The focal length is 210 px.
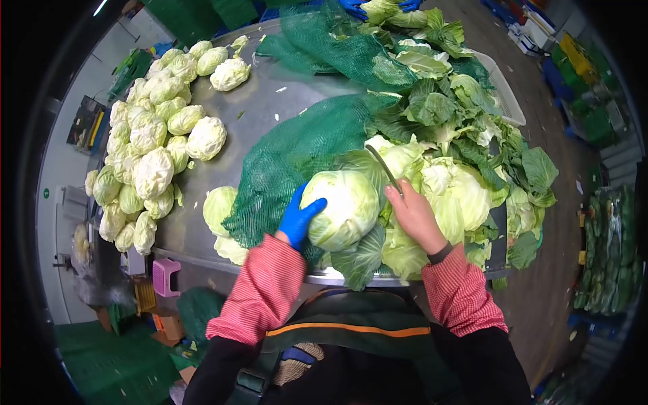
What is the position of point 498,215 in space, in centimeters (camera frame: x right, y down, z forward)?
(47.2, 1.6, 47.2)

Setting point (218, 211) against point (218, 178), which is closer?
point (218, 211)

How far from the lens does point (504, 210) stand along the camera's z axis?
47.3 centimetres

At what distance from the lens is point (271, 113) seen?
586 millimetres

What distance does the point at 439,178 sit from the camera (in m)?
0.405

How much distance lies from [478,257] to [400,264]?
0.236 meters

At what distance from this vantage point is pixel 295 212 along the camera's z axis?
0.373 metres

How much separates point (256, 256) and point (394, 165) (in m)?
0.361

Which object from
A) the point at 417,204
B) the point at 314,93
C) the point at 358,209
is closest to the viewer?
the point at 417,204

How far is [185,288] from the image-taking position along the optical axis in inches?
57.17

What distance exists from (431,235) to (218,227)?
1.647 feet

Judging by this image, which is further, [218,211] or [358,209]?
[218,211]

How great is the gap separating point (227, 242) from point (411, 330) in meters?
0.527

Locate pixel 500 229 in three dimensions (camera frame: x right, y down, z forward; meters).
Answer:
(0.486, 0.056, 0.472)

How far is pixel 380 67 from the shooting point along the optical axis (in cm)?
49.5

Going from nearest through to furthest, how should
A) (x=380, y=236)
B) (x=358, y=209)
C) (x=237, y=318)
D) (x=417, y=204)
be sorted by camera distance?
1. (x=237, y=318)
2. (x=417, y=204)
3. (x=358, y=209)
4. (x=380, y=236)

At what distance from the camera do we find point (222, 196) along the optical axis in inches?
18.89

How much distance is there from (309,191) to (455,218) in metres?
0.316

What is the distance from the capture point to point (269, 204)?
421 millimetres

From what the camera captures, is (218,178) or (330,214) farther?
(218,178)

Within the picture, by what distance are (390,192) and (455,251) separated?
155 mm

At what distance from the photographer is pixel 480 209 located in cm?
39.6

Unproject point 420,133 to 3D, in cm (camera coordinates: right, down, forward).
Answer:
(21.6, -20.0, 47.9)
